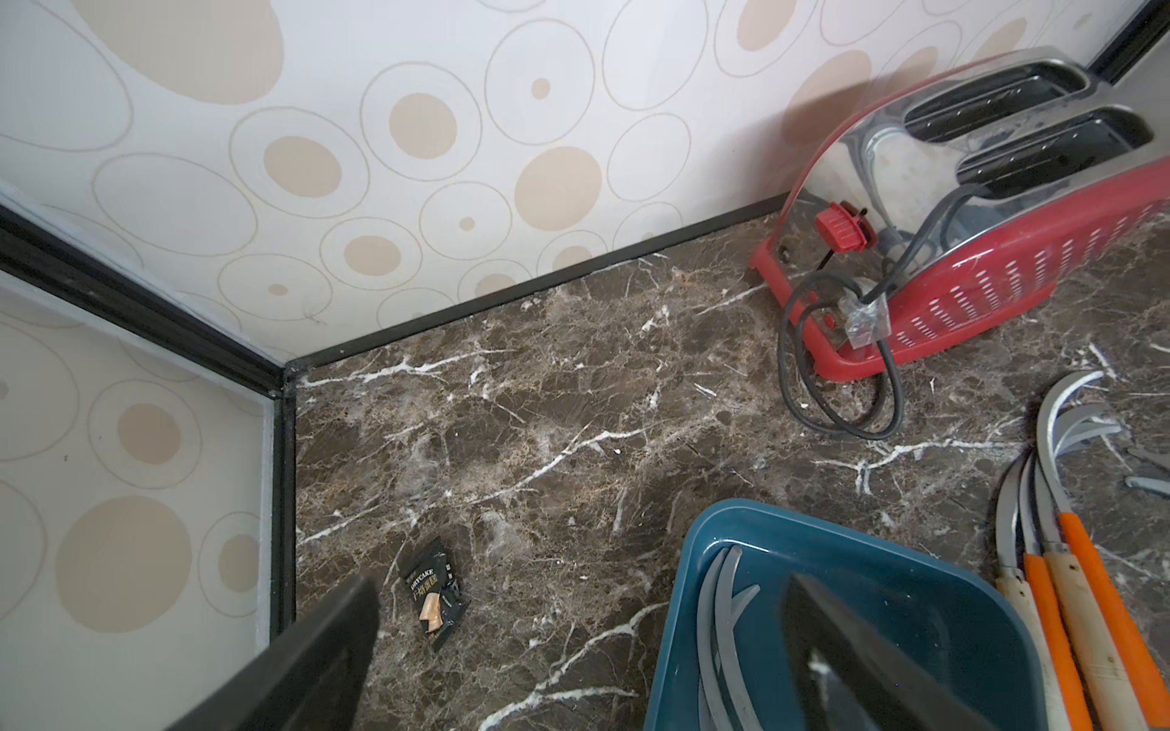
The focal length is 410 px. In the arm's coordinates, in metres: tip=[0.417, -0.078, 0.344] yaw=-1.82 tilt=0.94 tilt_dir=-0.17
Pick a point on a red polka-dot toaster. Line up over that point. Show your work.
Red polka-dot toaster: pixel (977, 184)
Going straight down, the gripper lands at: (618, 588)
Error right in the picture ~ 0.286 m
Error up in the picture ~ 0.254 m
Picture right, in the arm's axes = (cos(yaw), sin(yaw)) = (cos(-1.82), sin(-1.82)) = (-0.247, -0.969)
Picture up, in the arm's axes = (-sin(yaw), cos(yaw)) = (0.969, -0.247)
Move = error right * picture right + error up * picture up = 0.286 * (-0.247, -0.969) + 0.254 * (0.969, -0.247) = (0.175, -0.340) m
Goal = tip + move = (0.417, -0.078) + (0.175, -0.340) = (0.592, -0.418) m
Distance to move = sqrt(0.175**2 + (-0.340)**2) = 0.382 m
Lined up before the move (within 0.02 m)? 0.382 >= 0.02, so no
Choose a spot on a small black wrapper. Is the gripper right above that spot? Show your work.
Small black wrapper: pixel (428, 577)
Going straight down, the gripper lands at: (618, 588)
Error right in the picture ~ -0.180 m
Error up in the picture ~ 0.010 m
Picture right, in the arm's axes = (cos(yaw), sin(yaw)) = (cos(-1.82), sin(-1.82)) = (-0.247, -0.969)
Picture up, in the arm's axes = (-sin(yaw), cos(yaw)) = (0.969, -0.247)
Move = error right * picture right + error up * picture up = -0.180 * (-0.247, -0.969) + 0.010 * (0.969, -0.247) = (0.054, 0.172) m
Goal = tip + move = (0.417, -0.078) + (0.054, 0.172) = (0.471, 0.094) m
Distance to move = sqrt(0.054**2 + 0.172**2) = 0.180 m
Lined up (within 0.02 m)? 0.180 >= 0.02, so no
